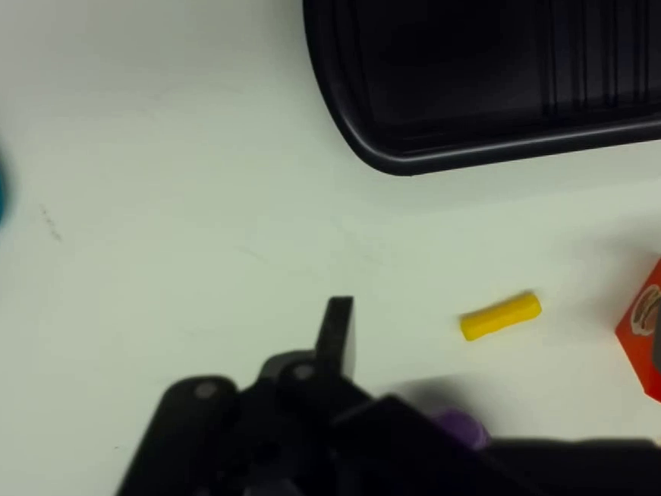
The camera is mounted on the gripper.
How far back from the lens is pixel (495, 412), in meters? 0.388 meters.
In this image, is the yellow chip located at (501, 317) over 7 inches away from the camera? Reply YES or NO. YES.
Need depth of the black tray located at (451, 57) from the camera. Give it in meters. 0.313 meters.
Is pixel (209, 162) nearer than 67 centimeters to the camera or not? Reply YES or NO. YES.
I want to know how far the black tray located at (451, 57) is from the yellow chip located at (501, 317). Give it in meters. 0.166 meters.
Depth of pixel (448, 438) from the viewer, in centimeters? 8.8 centimeters.
